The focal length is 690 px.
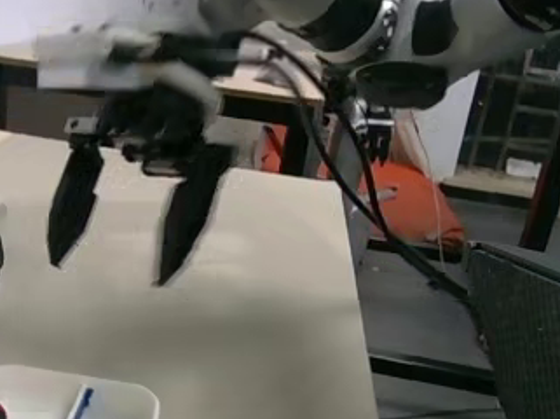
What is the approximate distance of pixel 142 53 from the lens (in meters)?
0.35

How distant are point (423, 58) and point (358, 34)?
0.05 metres

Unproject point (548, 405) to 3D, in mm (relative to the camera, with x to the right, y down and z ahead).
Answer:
(31, 23, 85)

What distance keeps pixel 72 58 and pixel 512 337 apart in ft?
0.94

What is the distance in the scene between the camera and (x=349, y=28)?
45.8 cm

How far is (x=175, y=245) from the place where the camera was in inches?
14.82

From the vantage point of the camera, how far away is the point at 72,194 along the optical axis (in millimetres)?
388

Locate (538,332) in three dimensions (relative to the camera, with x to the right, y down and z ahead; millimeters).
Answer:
(31, 15, 87)

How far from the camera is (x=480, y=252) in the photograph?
107mm

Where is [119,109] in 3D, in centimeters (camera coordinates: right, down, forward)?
(-8.6, -5.3, 36.0)

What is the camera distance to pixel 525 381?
9.0 centimetres

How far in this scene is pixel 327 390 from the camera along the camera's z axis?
407mm

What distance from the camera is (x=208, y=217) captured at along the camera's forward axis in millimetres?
381

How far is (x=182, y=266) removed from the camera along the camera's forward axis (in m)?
0.38

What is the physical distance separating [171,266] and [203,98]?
94mm
